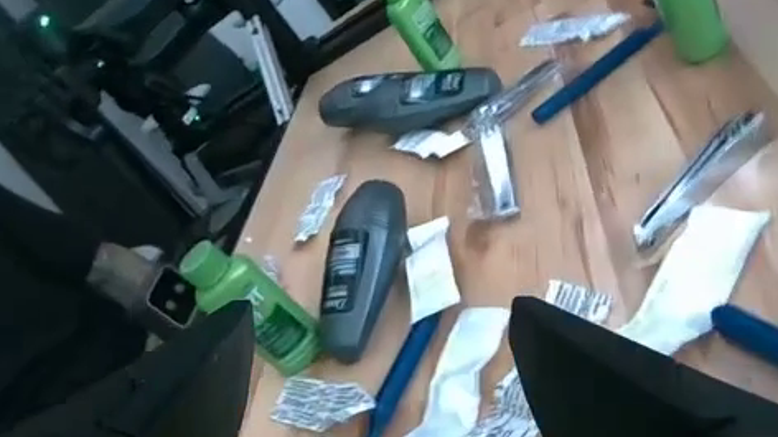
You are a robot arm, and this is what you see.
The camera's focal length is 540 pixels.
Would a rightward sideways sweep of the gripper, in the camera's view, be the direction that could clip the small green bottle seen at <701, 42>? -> yes
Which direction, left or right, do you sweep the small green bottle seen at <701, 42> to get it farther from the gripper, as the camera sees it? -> right
